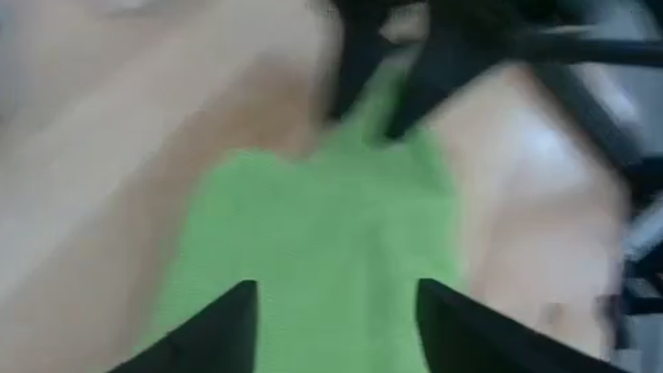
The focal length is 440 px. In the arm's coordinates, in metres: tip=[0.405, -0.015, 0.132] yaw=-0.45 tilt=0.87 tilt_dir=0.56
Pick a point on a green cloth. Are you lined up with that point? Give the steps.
Green cloth: at (328, 226)
Where the gripper would land, going straight down: (176, 345)
Gap right in the image ≈ 0.091 m
Gap up in the image ≈ 0.080 m
Image right, in the arm's axes = (cos(yaw), sin(yaw)) = (cos(-0.45), sin(-0.45)) = (0.900, -0.435)
Image up, in the arm's axes = (-sin(yaw), cos(yaw)) = (0.435, 0.900)
Move = gap right × image right + gap up × image up = 0.091 × (0.900, -0.435) + 0.080 × (0.435, 0.900) = (0.117, 0.032) m
New position = tip + move = (0.405, -0.015) + (0.117, 0.032) = (0.522, 0.017) m
Distance to move = √(0.117² + 0.032²) = 0.121 m
Lined up (within 0.02 m)? 0.121 ≥ 0.02, so no
